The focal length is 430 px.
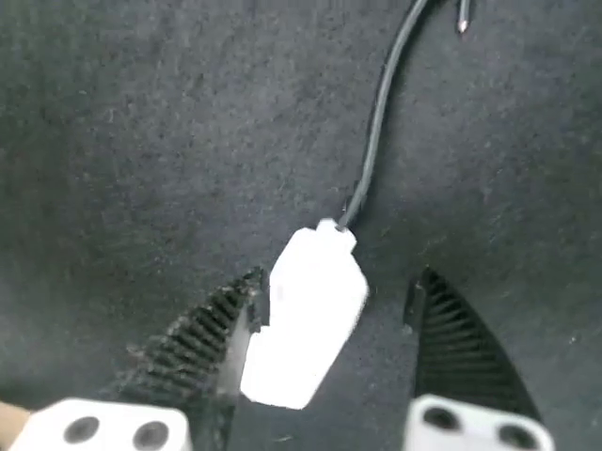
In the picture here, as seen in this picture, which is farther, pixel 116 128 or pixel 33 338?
pixel 33 338

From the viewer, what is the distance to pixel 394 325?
151mm

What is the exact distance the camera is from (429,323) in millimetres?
102

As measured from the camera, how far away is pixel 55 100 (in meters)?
0.132

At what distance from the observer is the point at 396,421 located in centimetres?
16.6

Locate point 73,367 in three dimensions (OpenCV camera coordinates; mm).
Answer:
(-89, 59, 173)

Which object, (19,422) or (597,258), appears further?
(19,422)

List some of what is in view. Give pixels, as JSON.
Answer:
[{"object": "white two-prong plug", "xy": [310, 320]}, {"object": "thin black cable", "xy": [378, 113]}]

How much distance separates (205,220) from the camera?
0.143 m

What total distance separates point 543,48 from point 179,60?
0.100 meters

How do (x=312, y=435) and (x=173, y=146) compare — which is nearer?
(x=173, y=146)

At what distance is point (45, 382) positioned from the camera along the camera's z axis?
177 millimetres

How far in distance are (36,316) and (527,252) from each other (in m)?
0.177

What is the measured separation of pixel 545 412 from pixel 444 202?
0.308 ft

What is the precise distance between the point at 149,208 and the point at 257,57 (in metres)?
0.061

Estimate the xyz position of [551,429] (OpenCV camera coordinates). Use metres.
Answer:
(0.097, 0.079, 0.162)

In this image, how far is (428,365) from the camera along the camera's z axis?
90mm

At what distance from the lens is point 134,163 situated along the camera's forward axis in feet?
0.451
